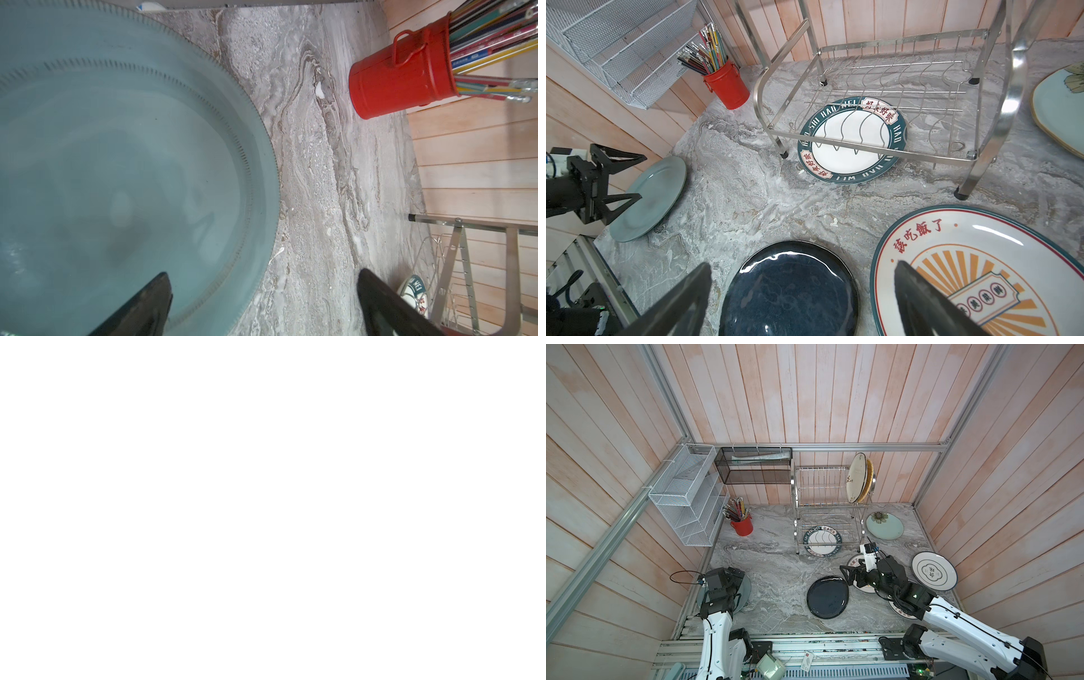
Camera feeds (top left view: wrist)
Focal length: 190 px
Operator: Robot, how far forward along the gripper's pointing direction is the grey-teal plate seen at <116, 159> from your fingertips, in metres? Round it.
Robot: 0.06
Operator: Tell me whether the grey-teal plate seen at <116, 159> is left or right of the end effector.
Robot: left
